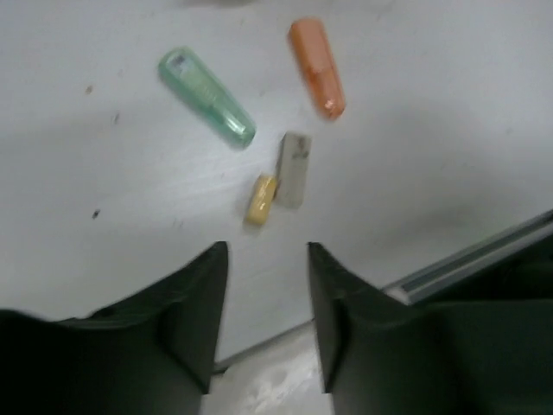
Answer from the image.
**Figure out the depth difference between the spot at column 370, row 141 and the closer spot at column 134, row 184
Give it in centimetres. Number only.**
5.1

**what is distance between the spot at column 216, row 371 and the spot at column 439, row 215
Give it in centimetres. Number only.**
21.4

**Is the spot at column 534, row 309 in excess of 7.8cm from the lens? Reply YES or NO.**
NO

**How much farther from the viewer is the spot at column 216, row 371 than the spot at column 467, row 320? Give it in centimetres. Number only.**
18.9

**How far does the spot at column 254, row 299 lie from the point of view of this shot? Give it in centimetres. Number only.**
23.7

**Checking: how far is the spot at column 467, row 320 from the spot at column 370, row 141? Give it in centimetres. Number only.**
26.5

